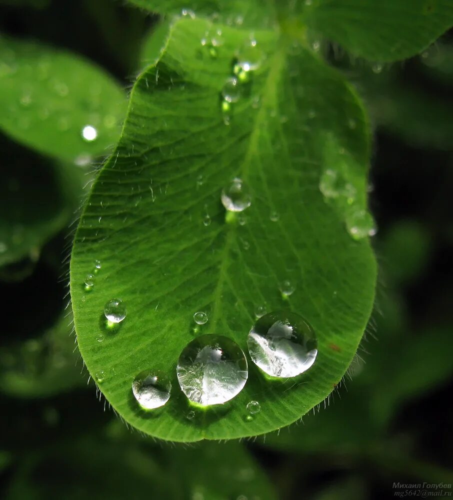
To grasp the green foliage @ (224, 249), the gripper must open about 1.5 centimetres.
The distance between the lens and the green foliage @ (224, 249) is 4.3 centimetres.
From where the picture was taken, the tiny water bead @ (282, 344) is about 4.0 centimetres away.
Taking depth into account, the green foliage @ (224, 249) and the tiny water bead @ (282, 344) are 0.6 centimetres apart.
